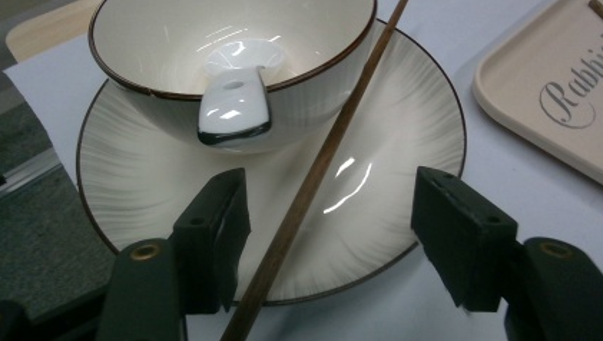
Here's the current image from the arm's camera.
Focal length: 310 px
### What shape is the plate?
Round

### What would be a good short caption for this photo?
Robot gripper over a table setting

### In this image, which is closer: the spot at x=589, y=297 or the spot at x=334, y=248?
the spot at x=589, y=297

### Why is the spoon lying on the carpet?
The spoon isn't on the carpet; it's resting in the bowl.

### How far is the chopstick near x=320, y=164 from where the picture was taken (cm)?
approximately 12.7 cm

### am i right that the spot at x=592, y=139 is further from camera than the spot at x=365, y=37
(yes/no)
yes

